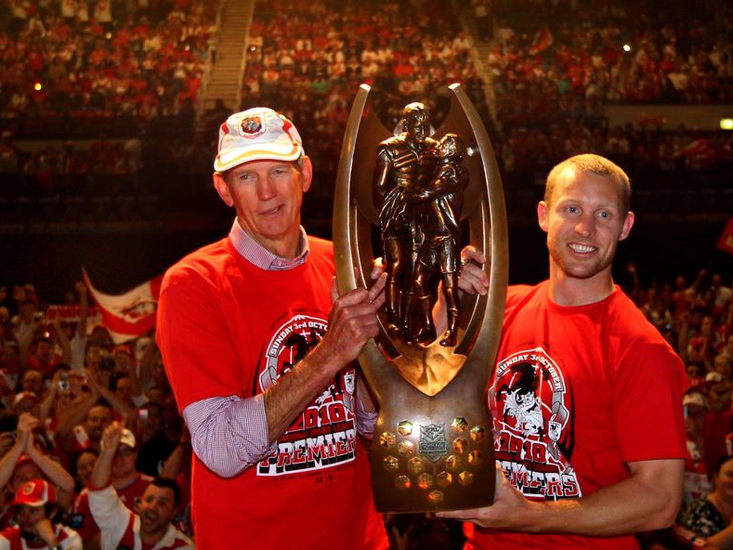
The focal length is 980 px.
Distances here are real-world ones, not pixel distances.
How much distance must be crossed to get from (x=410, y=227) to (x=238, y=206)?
46 cm

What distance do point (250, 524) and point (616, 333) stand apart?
98 cm

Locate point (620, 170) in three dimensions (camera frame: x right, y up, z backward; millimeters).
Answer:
(636, 262, -2415)

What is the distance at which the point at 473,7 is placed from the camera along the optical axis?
2114 centimetres

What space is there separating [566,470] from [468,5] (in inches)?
804

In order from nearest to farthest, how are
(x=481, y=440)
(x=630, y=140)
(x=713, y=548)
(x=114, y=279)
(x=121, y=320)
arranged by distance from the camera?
(x=481, y=440)
(x=713, y=548)
(x=121, y=320)
(x=114, y=279)
(x=630, y=140)

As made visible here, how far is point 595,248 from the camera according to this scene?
2.28 m

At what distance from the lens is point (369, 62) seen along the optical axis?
18698 millimetres

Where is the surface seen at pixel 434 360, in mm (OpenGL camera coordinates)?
(157, -198, -2252)

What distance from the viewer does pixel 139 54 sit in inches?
756

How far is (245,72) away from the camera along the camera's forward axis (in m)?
18.7

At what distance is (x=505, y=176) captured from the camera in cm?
1298

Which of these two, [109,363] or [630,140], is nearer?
[109,363]

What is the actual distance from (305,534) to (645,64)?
17667 mm

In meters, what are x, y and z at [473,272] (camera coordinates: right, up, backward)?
(0.26, 0.01, -2.33)

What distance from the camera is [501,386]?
93.1 inches

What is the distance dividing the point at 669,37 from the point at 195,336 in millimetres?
19134

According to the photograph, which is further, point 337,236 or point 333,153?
point 333,153

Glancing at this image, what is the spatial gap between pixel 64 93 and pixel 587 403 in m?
16.3

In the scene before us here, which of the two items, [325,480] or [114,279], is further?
[114,279]

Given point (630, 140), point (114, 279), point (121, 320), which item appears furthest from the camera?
point (630, 140)

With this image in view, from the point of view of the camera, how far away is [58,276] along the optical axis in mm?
12758

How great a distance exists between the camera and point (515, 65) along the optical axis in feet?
60.1
